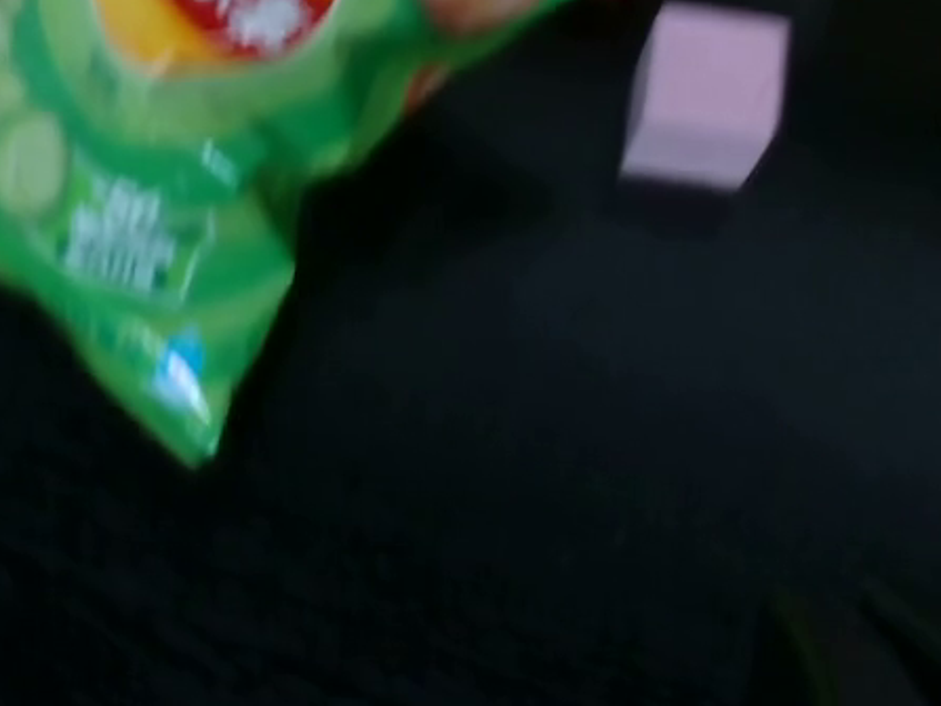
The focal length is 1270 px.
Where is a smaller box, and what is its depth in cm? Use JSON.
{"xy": [708, 93], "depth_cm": 37.0}
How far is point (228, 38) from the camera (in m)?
0.318
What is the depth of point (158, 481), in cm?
36.2
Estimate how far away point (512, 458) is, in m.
0.366
